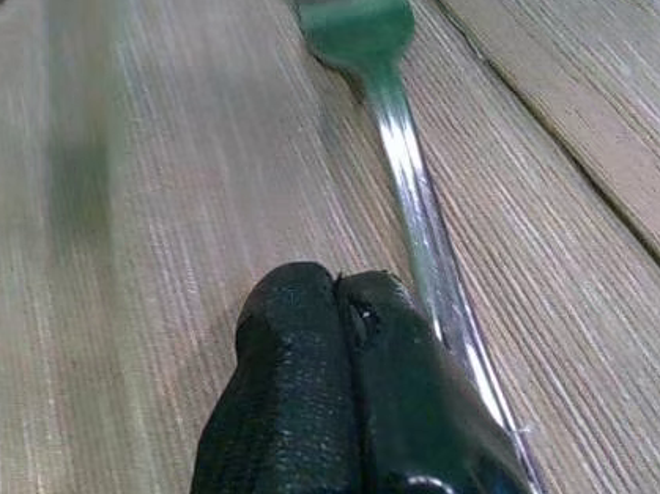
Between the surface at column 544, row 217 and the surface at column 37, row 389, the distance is 10.0 cm.
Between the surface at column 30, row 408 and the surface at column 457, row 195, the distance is 9.0 cm.
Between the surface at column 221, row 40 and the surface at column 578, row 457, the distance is 10.8 cm.
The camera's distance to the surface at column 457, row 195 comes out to 12.6 cm.
